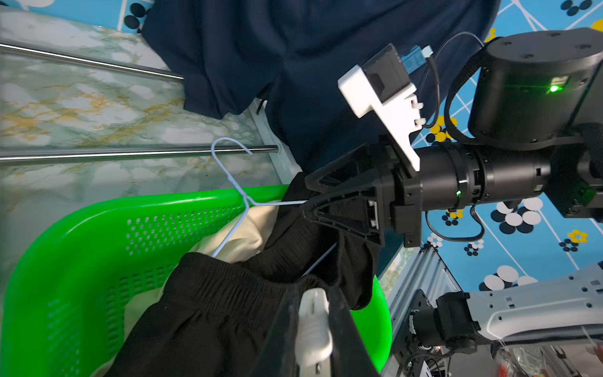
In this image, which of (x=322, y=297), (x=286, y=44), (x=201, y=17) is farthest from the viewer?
(x=201, y=17)

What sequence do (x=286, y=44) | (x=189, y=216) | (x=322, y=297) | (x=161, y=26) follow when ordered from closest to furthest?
(x=322, y=297) → (x=189, y=216) → (x=286, y=44) → (x=161, y=26)

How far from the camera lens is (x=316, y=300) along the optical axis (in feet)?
0.28

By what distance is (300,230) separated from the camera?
11.46 inches

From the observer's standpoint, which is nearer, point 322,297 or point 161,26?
point 322,297

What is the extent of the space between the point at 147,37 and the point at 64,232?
1.383ft

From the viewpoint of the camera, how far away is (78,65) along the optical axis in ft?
1.15

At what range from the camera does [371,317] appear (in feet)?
1.16

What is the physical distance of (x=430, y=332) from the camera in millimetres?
452

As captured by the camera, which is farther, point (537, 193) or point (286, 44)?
point (286, 44)

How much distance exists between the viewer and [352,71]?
0.16 meters

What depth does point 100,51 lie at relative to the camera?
38.3 centimetres

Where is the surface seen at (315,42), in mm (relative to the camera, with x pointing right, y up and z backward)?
(22, 207, -320)

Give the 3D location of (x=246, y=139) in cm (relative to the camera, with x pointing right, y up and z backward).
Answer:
(-12.2, 10.3, -48.9)

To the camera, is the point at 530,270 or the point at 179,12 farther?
the point at 530,270

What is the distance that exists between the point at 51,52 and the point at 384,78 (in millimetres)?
480

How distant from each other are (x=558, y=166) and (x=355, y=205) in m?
0.16

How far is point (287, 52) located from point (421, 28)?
0.644 feet

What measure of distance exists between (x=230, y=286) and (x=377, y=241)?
14.2cm

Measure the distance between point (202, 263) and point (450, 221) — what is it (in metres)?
0.75

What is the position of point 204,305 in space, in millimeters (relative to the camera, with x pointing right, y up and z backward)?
(-84, -95, -199)

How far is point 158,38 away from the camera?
0.43m

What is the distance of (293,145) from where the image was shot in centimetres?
45.3
